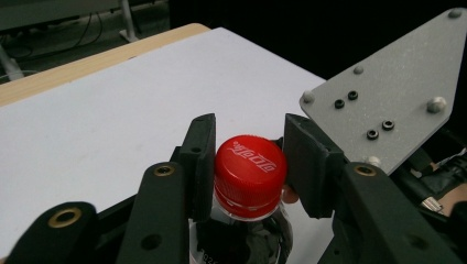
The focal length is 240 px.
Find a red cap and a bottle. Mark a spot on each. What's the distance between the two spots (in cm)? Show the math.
Red cap: pixel (250, 157), depth ≈ 9.5 cm
Bottle: pixel (243, 237), depth ≈ 12.4 cm
Offset in the image plane ≈ 4.4 cm
Depth offset = 12.4 − 9.5 = 2.9 cm
Straight-line distance = √(offset in the image plane² + depth offset²) = √(4.4² + 2.9²) = 5.3 cm
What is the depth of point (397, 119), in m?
0.096
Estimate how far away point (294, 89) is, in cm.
49.1
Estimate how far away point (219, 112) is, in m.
0.423
